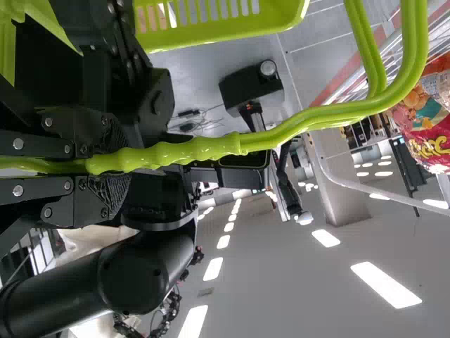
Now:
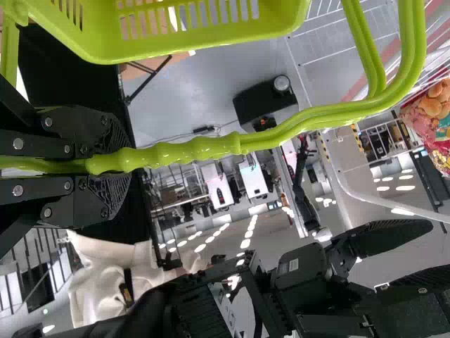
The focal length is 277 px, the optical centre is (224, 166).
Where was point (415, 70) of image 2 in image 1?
moved
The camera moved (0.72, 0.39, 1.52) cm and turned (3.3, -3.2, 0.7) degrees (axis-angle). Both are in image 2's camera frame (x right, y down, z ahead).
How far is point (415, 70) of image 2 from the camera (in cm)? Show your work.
In image 1: it moved, so can't triangulate
Depth: about 14.1 cm
